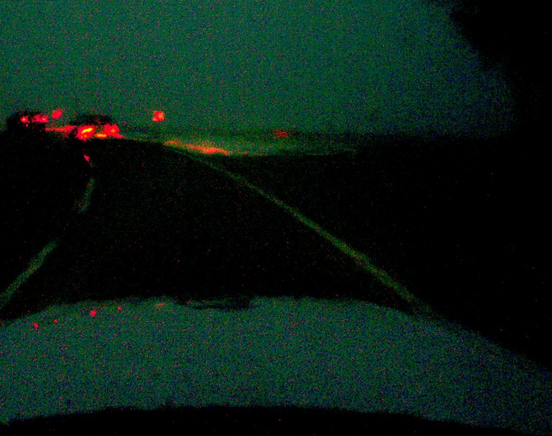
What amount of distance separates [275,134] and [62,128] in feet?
74.0

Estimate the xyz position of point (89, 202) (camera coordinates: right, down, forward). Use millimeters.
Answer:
(-3346, -219, 8685)

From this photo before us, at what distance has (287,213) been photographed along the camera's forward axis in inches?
307

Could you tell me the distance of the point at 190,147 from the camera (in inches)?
780

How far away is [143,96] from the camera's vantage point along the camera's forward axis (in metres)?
23.8

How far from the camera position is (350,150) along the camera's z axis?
22755 mm

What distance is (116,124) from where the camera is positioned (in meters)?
20.8

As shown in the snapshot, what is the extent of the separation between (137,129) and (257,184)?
1545 centimetres

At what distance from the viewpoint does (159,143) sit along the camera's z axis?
857 inches

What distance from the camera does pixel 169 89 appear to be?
23976 millimetres

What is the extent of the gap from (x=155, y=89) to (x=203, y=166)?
38.6 feet

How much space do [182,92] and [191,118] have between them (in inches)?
54.9

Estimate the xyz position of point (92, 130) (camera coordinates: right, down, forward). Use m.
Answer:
(-7.90, -3.55, 20.35)

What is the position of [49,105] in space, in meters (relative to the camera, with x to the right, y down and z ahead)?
(-17.64, -8.25, 35.87)

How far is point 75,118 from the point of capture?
1290 inches

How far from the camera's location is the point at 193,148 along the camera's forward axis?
19.4 meters
